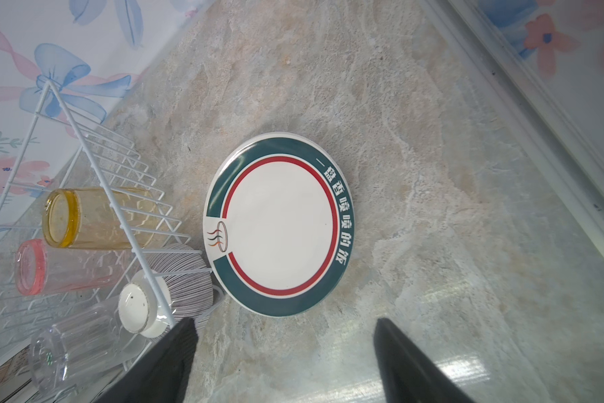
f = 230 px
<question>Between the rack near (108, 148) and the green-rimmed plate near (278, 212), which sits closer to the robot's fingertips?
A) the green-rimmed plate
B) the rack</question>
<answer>A</answer>
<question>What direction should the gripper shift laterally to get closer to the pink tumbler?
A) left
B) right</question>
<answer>A</answer>
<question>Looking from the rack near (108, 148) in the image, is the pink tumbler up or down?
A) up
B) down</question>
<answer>B</answer>
